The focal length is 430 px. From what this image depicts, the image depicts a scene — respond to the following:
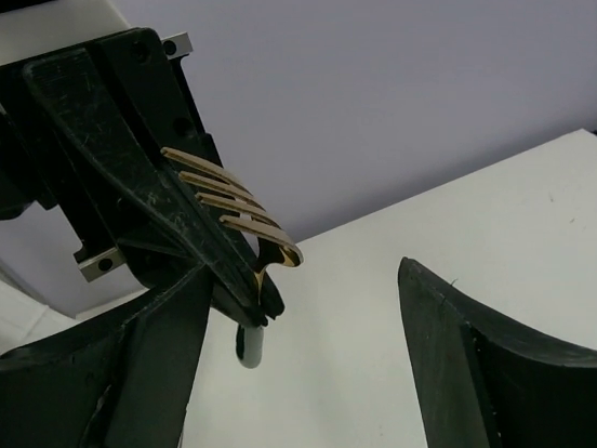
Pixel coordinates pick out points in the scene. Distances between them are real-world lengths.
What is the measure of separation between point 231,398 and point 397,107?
47.9 centimetres

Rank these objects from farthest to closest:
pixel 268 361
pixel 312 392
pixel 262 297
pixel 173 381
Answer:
pixel 268 361, pixel 312 392, pixel 262 297, pixel 173 381

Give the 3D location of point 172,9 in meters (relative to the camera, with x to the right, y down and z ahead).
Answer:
(-0.163, -0.279, 0.553)

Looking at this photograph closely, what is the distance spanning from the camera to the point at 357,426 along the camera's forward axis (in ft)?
1.48

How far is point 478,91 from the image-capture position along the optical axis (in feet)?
2.14

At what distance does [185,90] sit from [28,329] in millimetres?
380

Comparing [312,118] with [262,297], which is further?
[312,118]

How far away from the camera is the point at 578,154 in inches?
24.68

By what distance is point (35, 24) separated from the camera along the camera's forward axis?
16.3cm

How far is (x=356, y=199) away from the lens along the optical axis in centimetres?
74.3

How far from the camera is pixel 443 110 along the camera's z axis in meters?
0.67

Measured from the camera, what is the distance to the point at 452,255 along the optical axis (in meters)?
0.58

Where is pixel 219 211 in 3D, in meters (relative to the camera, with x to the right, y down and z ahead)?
(-0.030, -0.005, 0.162)

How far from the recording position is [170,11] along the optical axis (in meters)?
0.55

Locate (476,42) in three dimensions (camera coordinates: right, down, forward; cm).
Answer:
(26.2, -26.7, 60.9)

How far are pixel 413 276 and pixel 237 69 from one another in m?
0.55

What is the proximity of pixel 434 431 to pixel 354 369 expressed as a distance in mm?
420

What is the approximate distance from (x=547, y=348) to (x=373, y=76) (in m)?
0.61

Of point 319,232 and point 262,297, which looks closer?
point 262,297

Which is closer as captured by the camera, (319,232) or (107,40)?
(107,40)

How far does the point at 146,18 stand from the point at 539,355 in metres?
0.61

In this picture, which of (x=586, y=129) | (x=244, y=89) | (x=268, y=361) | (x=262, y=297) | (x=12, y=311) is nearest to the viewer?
(x=262, y=297)

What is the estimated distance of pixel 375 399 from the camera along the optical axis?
0.47 metres
